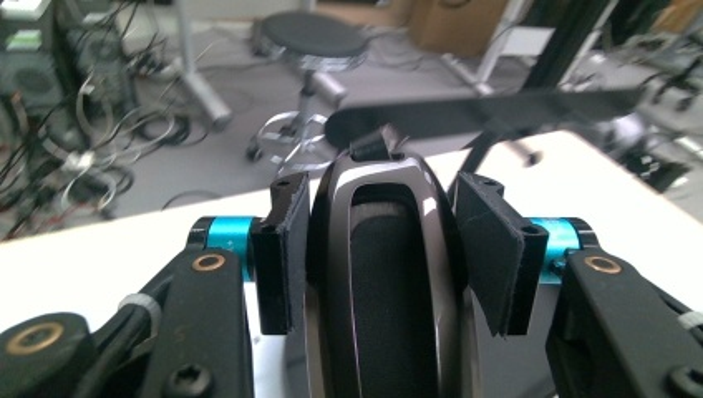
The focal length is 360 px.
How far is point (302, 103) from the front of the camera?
1.230 m

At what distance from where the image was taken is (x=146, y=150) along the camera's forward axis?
131.5 cm

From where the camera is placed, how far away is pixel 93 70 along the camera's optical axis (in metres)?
1.251

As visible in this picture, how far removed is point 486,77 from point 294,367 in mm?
2358

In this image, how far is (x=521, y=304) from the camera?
75 mm

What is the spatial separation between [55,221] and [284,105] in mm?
1013

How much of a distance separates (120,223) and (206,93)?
1353mm

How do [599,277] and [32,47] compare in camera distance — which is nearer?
[599,277]

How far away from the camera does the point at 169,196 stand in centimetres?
119.0

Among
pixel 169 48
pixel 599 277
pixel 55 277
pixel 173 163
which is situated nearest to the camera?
pixel 599 277

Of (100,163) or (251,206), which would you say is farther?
(100,163)

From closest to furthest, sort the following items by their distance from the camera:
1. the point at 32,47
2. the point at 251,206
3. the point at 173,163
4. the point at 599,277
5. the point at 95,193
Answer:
1. the point at 599,277
2. the point at 251,206
3. the point at 32,47
4. the point at 95,193
5. the point at 173,163

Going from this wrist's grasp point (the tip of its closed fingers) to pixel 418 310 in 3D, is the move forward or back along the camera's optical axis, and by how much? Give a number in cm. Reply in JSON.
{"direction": "back", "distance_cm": 2.3}

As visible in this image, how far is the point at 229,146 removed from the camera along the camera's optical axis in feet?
4.662

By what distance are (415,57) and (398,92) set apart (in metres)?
0.616

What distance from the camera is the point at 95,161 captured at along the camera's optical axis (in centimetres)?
120.7

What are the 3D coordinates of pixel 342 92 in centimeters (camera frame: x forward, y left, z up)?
(167.0, 3.5, 49.3)

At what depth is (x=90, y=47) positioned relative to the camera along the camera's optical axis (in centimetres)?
120.7

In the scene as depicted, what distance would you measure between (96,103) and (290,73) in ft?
3.156

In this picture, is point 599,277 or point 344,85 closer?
point 599,277

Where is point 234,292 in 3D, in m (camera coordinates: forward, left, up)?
(0.063, 0.020, -0.017)

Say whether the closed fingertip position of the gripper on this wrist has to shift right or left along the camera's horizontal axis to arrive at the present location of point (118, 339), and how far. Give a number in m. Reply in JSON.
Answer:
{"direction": "left", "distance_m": 0.049}

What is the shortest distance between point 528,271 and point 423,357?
0.106ft

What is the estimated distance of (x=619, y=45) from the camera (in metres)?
3.463

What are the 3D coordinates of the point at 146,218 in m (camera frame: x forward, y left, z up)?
(0.324, 0.184, -0.018)

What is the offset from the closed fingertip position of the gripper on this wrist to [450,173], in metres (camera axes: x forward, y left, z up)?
(0.367, -0.123, 0.040)

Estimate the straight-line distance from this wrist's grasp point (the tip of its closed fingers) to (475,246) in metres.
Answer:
0.030
